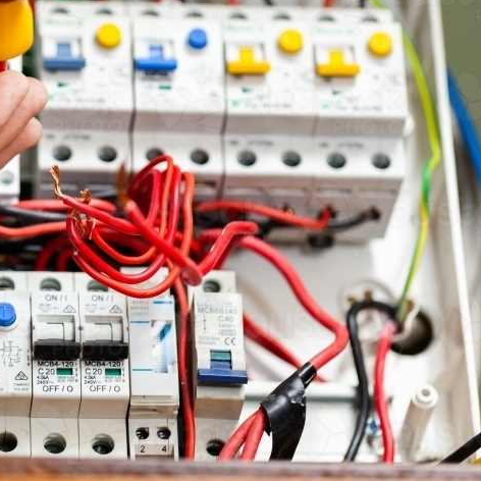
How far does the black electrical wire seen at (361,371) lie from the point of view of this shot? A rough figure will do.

65 cm

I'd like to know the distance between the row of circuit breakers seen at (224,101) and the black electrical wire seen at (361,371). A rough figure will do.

12 cm

